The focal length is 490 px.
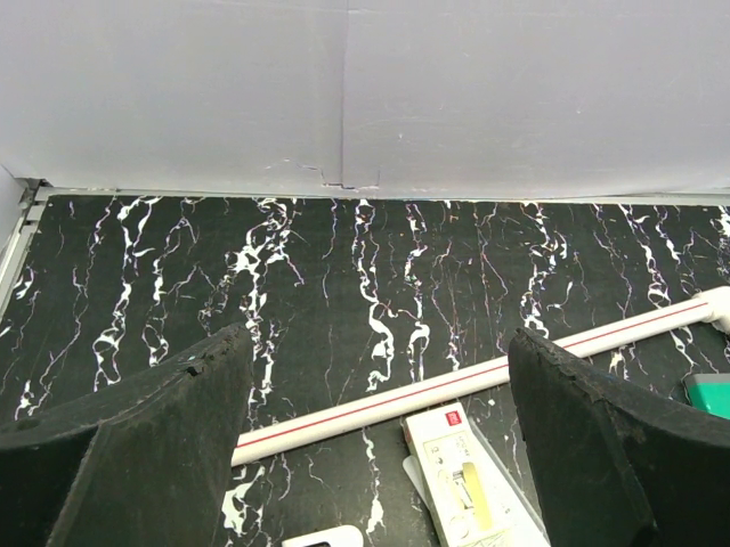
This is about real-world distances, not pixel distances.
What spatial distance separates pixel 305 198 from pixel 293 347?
19.3 centimetres

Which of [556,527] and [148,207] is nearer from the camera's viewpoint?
[556,527]

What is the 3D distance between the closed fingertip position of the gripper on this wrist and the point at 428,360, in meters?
0.37

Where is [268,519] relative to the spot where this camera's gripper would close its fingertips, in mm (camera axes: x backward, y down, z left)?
(-279, 194, 88)

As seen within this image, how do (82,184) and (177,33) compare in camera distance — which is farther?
(82,184)

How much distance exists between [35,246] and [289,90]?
337mm

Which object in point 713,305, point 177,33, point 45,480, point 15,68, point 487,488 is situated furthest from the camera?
point 713,305

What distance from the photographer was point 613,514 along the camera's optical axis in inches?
3.13

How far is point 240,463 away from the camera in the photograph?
0.44 metres

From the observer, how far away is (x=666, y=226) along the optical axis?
601 millimetres

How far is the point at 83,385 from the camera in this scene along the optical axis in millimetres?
485

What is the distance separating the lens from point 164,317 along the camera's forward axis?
524mm

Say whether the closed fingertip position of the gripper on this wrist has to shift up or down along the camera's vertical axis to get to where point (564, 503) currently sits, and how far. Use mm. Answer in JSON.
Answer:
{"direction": "down", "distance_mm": 29}

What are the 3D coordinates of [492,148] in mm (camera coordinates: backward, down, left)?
(-560, -143, -146)

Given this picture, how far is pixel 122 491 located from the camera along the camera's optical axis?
0.08 metres

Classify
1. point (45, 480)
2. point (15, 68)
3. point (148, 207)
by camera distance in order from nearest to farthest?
1. point (45, 480)
2. point (15, 68)
3. point (148, 207)

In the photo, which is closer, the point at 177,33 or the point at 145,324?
the point at 177,33

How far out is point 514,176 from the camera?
600 millimetres

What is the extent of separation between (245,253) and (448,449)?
1.009ft

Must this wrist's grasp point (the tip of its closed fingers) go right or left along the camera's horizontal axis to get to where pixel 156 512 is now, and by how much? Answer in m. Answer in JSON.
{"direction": "left", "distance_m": 0.041}

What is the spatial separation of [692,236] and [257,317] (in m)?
0.54

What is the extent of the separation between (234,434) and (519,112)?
48.5 centimetres

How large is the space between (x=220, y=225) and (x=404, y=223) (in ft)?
0.71

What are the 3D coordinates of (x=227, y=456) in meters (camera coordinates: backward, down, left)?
(-0.126, 0.046, 0.035)

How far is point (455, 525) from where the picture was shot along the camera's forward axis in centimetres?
38.7

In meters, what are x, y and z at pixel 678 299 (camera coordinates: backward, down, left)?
(-0.548, 0.029, -0.362)

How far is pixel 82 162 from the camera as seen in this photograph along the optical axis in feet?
1.90
